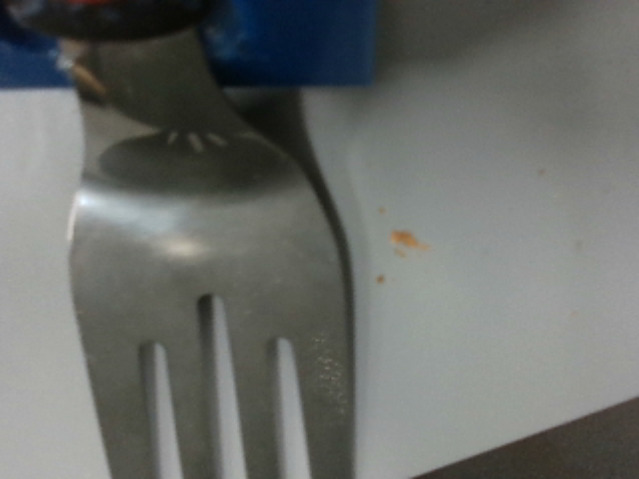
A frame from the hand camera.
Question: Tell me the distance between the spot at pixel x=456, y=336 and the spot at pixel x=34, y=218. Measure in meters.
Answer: 0.069 m

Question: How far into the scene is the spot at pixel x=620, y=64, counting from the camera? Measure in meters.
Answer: 0.087 m

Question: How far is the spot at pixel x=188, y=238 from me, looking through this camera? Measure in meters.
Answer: 0.082 m

